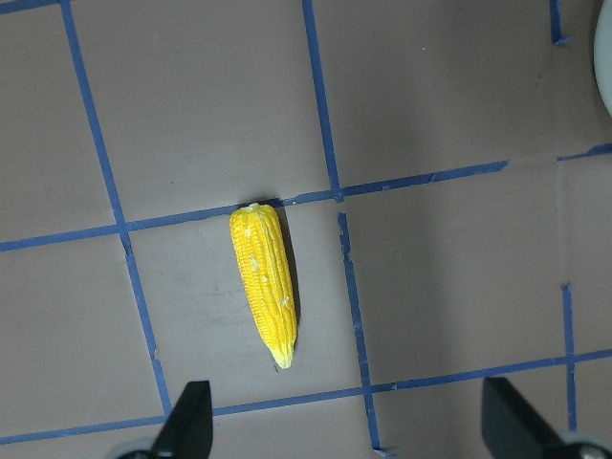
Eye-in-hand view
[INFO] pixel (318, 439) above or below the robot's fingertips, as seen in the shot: below
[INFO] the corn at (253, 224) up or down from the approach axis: up
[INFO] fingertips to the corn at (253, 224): 0.30 metres
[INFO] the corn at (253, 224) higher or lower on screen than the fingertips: higher
